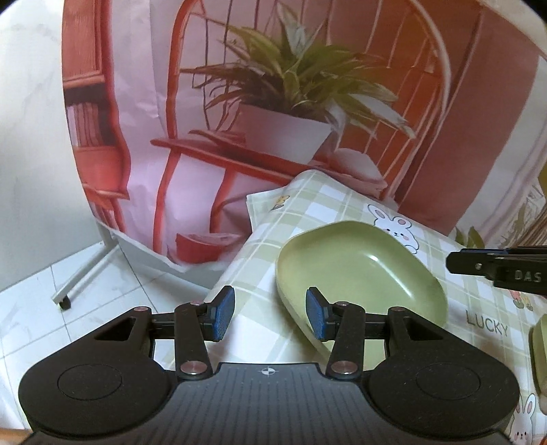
Prompt: From where this photo was taken, how far away is point 440,240, in cm? Format: JSON
Response: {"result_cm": 31.1}

Prompt: What's the camera depth reading for point 304,256, in cm? Format: JSON
Response: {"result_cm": 20.4}

Prompt: I'm trying to figure out if point 311,188 or point 68,310 is closer to the camera. Which? Format: JSON
Response: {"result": "point 311,188"}

Prompt: Is point 373,135 nearer to the camera than point 249,45, or the other way round? Format: JSON
Response: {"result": "point 249,45"}

Prompt: From where this photo was taken, how far away is point 466,127, in cm? Format: JSON
Response: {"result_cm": 24.4}

